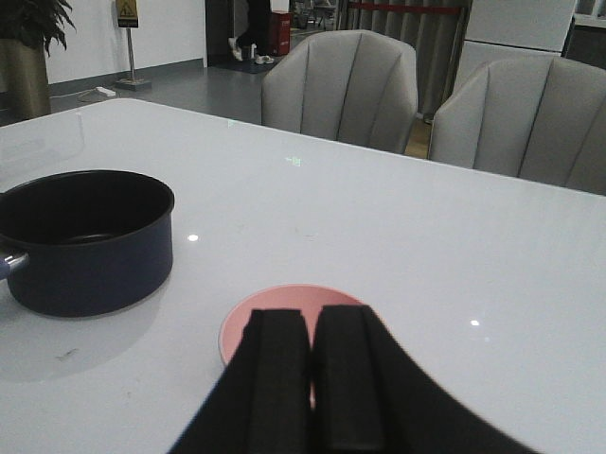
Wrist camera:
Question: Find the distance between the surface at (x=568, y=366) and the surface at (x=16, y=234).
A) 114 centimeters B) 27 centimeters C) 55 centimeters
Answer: C

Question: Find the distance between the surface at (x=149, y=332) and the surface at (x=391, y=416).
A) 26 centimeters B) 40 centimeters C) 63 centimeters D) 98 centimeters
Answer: B

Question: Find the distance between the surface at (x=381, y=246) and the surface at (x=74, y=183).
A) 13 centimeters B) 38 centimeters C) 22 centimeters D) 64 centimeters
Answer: B

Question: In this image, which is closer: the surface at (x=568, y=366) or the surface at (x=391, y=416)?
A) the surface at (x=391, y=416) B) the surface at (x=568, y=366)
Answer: A

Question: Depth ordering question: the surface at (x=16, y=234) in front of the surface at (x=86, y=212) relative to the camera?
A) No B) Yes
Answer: B

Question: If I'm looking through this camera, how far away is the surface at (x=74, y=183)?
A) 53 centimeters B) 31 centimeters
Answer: A

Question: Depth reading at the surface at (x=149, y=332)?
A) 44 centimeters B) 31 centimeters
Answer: A

